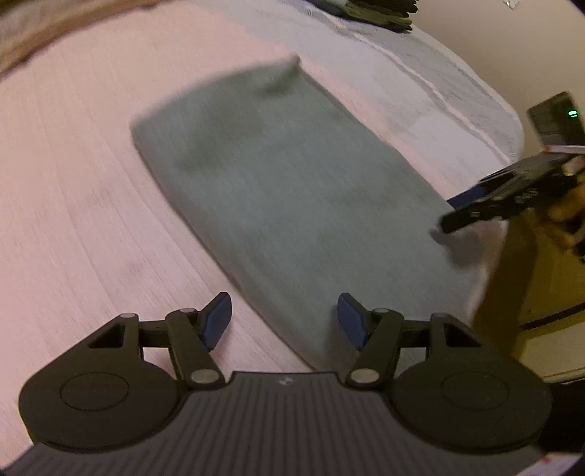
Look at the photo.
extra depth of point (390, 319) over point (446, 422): 5.1 cm
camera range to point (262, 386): 6.0 cm
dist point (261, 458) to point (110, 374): 4.5 cm
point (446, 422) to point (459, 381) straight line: 1.5 cm
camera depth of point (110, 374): 5.4 cm
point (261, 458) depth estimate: 3.8 cm
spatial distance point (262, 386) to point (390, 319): 5.5 cm
